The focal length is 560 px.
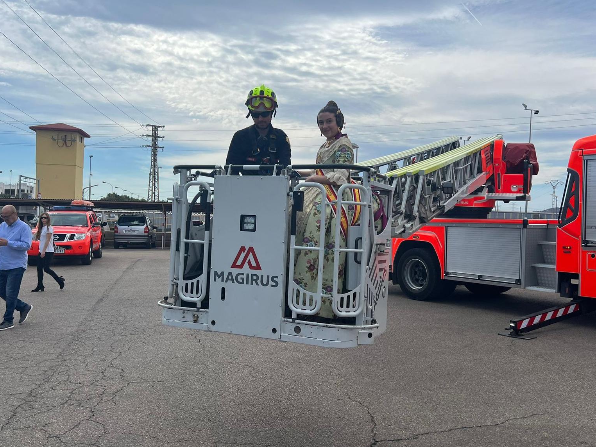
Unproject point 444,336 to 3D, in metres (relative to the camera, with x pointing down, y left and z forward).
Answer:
(1.61, -2.08, 8.04)

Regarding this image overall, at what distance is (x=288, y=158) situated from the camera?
15.5ft

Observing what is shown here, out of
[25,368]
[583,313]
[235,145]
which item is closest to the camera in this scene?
[235,145]

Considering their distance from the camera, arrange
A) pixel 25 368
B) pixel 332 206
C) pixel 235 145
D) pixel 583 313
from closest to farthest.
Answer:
1. pixel 332 206
2. pixel 235 145
3. pixel 25 368
4. pixel 583 313

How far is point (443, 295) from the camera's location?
11423mm

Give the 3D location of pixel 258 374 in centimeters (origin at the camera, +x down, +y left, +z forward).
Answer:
(158, 41, 586)

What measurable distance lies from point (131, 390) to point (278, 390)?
1.38 m

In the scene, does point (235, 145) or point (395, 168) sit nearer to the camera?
point (235, 145)

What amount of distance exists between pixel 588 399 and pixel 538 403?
535mm

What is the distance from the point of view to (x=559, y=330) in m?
8.62

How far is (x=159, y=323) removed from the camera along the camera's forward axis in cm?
841

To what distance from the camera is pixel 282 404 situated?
496cm

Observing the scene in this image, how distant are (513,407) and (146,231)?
24.7 meters

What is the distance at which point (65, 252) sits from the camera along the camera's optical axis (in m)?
17.7

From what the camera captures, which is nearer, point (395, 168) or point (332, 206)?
point (332, 206)

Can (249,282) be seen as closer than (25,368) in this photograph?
Yes

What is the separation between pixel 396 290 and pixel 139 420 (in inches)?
363

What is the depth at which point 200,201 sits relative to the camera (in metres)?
4.42

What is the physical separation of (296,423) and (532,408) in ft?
7.09

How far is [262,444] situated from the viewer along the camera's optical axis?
4114mm

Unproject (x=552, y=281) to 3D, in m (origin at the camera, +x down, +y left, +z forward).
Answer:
(0.94, -4.16, 9.31)

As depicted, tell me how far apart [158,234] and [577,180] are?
2437cm

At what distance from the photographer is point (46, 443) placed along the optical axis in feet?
13.1
